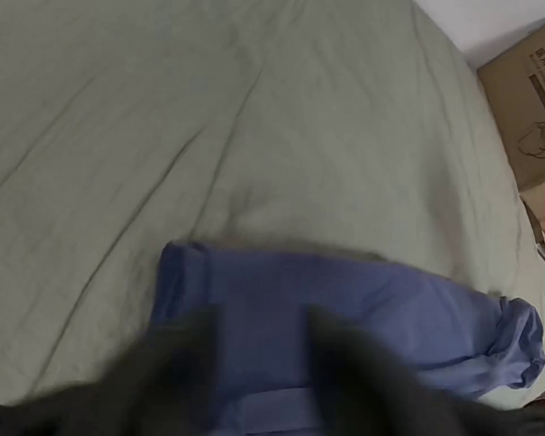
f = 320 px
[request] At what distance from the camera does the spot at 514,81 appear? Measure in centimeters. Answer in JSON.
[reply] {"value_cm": 91.2}
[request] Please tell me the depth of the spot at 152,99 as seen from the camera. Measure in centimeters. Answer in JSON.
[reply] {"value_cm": 20.6}
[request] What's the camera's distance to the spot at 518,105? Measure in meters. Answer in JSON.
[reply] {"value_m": 0.889}
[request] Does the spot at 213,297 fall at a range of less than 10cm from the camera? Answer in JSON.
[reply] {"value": false}
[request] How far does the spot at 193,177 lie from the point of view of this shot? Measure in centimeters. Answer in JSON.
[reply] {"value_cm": 20.9}
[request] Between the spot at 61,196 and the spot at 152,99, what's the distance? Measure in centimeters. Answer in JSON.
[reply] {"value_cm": 9.5}
